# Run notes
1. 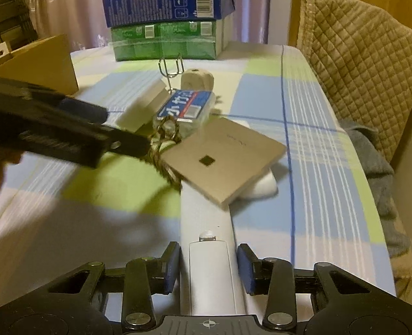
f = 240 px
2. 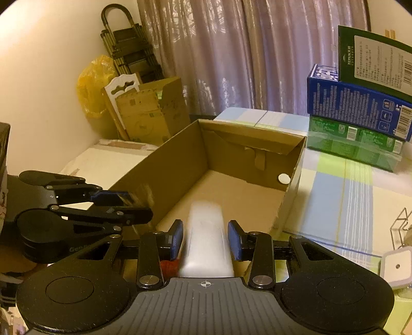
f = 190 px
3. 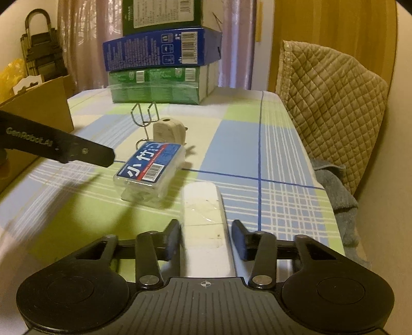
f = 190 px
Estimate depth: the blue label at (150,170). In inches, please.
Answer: 7.6 inches
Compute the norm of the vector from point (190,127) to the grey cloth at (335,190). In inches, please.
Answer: 17.1 inches
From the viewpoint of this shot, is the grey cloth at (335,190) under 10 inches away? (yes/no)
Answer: no
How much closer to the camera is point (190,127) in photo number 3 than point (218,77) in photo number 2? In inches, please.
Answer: 44.4 inches
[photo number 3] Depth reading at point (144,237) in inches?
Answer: 3.5 inches
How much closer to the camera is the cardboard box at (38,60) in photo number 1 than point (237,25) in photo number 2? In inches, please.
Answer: 30.0 inches
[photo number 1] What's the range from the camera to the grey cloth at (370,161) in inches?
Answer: 21.0 inches
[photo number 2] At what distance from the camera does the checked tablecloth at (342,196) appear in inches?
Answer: 12.4 inches
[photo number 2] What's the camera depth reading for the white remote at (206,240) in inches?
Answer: 4.8 inches
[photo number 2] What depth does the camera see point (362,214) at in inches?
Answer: 10.6 inches
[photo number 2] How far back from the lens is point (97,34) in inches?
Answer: 44.2 inches
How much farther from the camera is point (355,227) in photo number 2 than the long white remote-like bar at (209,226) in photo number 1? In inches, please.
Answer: 4.2 inches
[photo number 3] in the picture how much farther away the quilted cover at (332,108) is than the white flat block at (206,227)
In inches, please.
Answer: 13.2 inches
